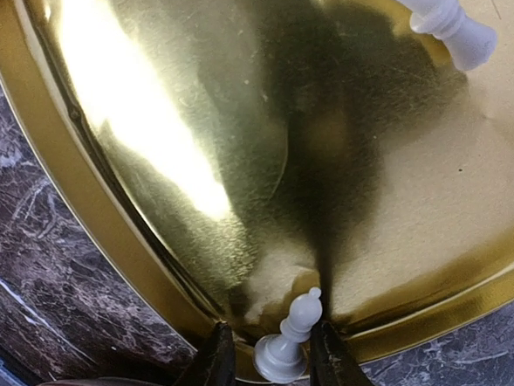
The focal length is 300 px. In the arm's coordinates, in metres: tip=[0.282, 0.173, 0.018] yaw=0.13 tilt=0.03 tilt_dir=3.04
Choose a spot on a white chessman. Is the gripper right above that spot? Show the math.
White chessman: pixel (280, 356)
Where the gripper would land: (272, 335)
Offset right in the image ≈ 0.003 m
Offset up in the image ≈ -0.001 m
Image right, in the arm's axes = (cos(yaw), sin(yaw)) = (cos(0.13), sin(0.13)) = (0.992, 0.130)
Image up, in the arm's axes = (-sin(yaw), cos(yaw)) = (-0.130, 0.992)
Move = offset right × image right + offset up × image up = 0.003 × (0.992, 0.130) + (-0.001) × (-0.130, 0.992) = (0.003, -0.001) m
New position = tip + move = (0.282, 0.173) + (0.003, -0.001) = (0.285, 0.172) m
Distance to move = √(0.003² + (-0.001)²) = 0.003 m
Lined up (within 0.02 m)? 0.003 < 0.02, so yes
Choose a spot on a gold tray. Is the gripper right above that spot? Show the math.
Gold tray: pixel (255, 138)
Where the gripper would land: (272, 335)
Offset right in the image ≈ -0.003 m
Offset up in the image ≈ 0.067 m
Image right, in the arm's axes = (cos(yaw), sin(yaw)) = (cos(0.13), sin(0.13)) = (0.992, 0.130)
Image up, in the arm's axes = (-sin(yaw), cos(yaw)) = (-0.130, 0.992)
Move = offset right × image right + offset up × image up = -0.003 × (0.992, 0.130) + 0.067 × (-0.130, 0.992) = (-0.012, 0.066) m
New position = tip + move = (0.282, 0.173) + (-0.012, 0.066) = (0.270, 0.239) m
Distance to move = √((-0.012)² + 0.066²) = 0.067 m
Lined up (within 0.02 m)? 0.067 ≥ 0.02, so no
